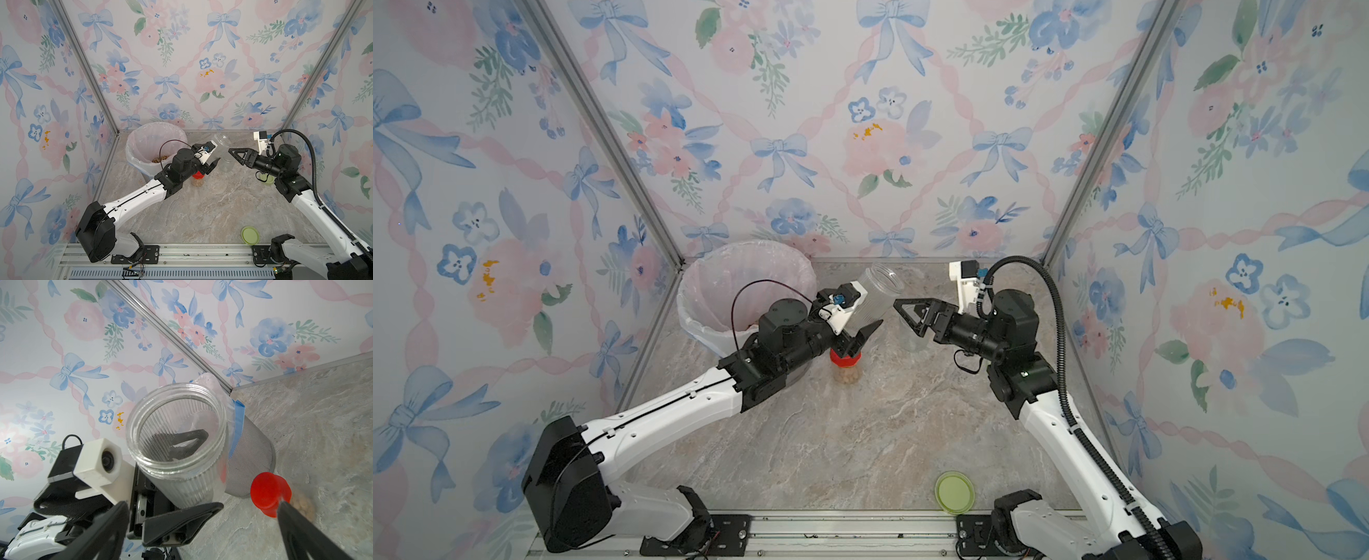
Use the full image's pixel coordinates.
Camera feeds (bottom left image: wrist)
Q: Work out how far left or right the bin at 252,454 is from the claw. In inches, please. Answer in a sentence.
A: I need to move sideways to line up with the bin at 252,454, and the move is 4.7 inches to the right.
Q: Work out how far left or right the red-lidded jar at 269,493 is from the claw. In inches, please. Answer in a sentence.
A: I need to move sideways to line up with the red-lidded jar at 269,493, and the move is 4.6 inches to the right.
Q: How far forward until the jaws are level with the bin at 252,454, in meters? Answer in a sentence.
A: In the pointing direction, the distance still to close between the jaws and the bin at 252,454 is 0.262 meters.
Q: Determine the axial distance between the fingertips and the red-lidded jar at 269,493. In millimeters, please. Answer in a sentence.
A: To be level with the red-lidded jar at 269,493, the gripper must still advance 138 millimeters.
